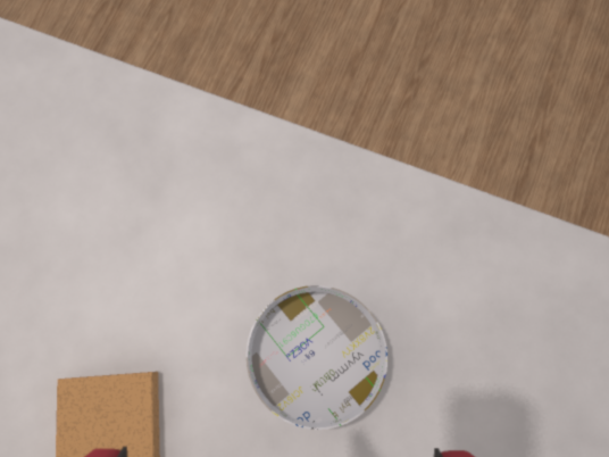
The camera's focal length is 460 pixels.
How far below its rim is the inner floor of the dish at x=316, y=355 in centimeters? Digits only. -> 2.2
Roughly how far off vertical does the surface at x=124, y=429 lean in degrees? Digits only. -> 90
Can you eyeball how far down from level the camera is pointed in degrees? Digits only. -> 74
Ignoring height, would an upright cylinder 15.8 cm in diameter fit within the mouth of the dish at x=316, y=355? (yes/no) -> No
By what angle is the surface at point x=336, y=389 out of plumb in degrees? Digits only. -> 90
